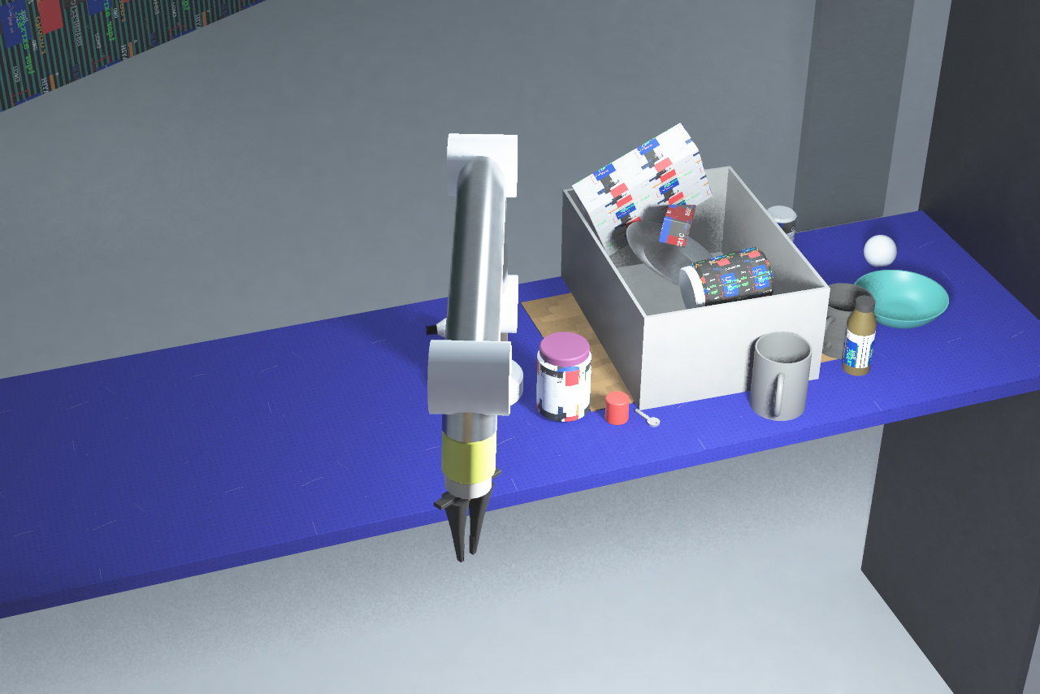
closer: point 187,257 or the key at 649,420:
The key at 649,420.
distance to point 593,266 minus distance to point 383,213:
-2.13 m.
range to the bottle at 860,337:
2.65 m.
